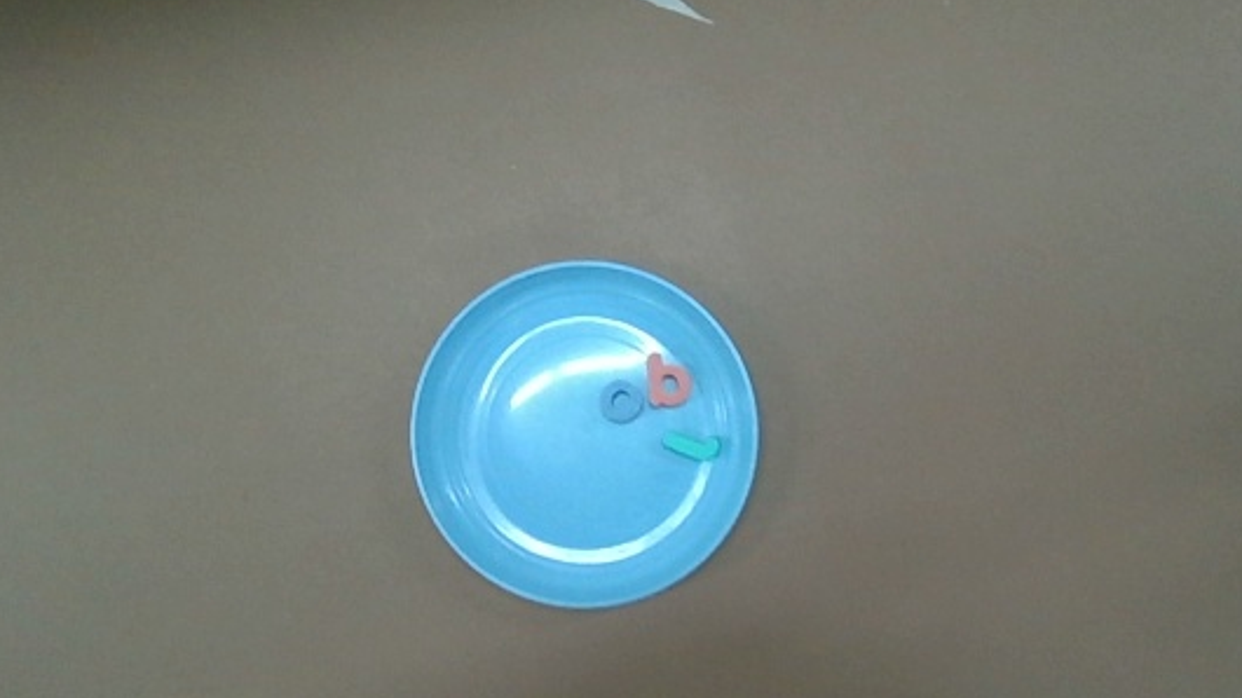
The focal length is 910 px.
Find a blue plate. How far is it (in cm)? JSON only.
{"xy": [575, 481], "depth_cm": 53.7}
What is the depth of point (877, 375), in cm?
55.0
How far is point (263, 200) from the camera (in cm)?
53.6
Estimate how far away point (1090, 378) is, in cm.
55.4
